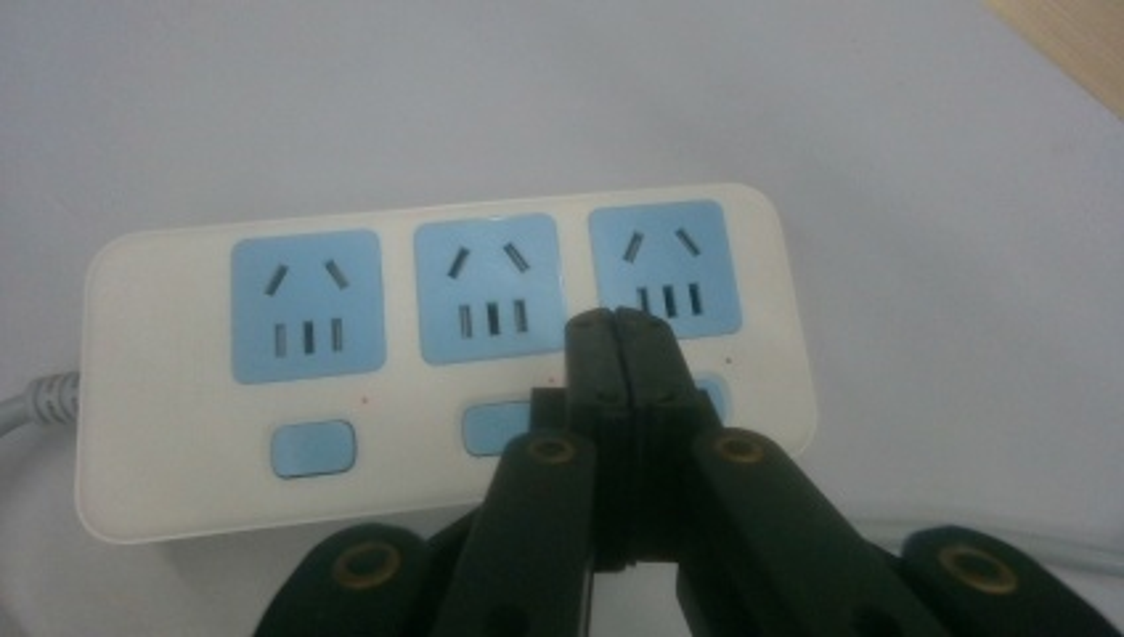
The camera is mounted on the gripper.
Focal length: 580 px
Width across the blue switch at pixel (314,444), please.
My estimate is 11mm.
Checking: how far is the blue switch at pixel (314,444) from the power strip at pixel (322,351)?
Just about 21mm.
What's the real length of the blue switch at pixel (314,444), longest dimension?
That's around 18mm.
